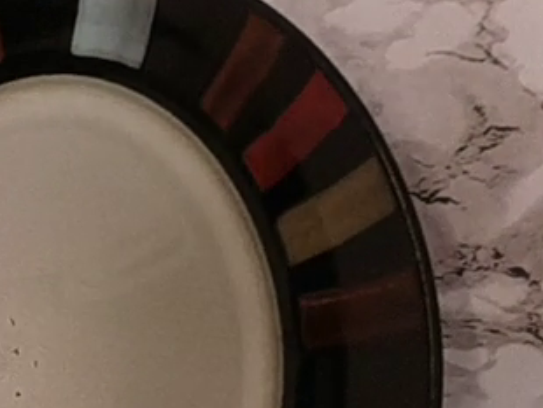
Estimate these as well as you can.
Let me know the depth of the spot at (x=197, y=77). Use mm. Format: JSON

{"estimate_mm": 137}

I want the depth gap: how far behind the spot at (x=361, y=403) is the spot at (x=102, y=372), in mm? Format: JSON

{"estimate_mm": 32}

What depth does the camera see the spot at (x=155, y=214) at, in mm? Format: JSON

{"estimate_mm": 142}

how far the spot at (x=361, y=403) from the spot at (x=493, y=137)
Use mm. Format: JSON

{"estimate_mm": 78}

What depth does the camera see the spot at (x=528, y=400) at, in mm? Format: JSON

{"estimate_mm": 132}

